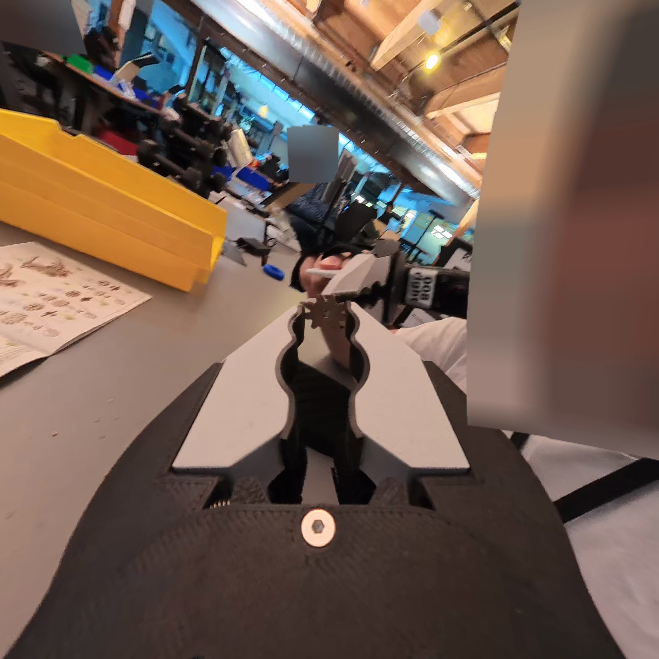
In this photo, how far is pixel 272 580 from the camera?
1.73 inches

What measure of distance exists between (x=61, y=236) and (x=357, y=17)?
637.2 centimetres

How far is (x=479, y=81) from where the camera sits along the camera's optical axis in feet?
13.348

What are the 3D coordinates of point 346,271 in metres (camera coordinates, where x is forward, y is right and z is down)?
(0.197, 0.013, -0.040)

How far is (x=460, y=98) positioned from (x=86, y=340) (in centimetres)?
585.5

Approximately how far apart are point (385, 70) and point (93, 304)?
662.6 cm

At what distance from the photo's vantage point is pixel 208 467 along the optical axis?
63 millimetres

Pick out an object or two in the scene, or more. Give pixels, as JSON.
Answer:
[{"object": "metal duct", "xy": [354, 97]}]

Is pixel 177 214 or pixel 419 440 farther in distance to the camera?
pixel 177 214

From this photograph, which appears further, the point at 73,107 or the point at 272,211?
the point at 73,107

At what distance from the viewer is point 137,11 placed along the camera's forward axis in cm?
466.8

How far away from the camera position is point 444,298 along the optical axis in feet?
0.921

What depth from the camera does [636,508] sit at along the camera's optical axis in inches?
8.76

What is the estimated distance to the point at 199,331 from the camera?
1.204 ft

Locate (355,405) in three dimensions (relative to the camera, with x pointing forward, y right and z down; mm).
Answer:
(80, 8, 22)

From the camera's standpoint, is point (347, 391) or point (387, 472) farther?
point (347, 391)

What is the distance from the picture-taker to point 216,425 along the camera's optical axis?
73mm

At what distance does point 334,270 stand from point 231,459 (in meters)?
0.174
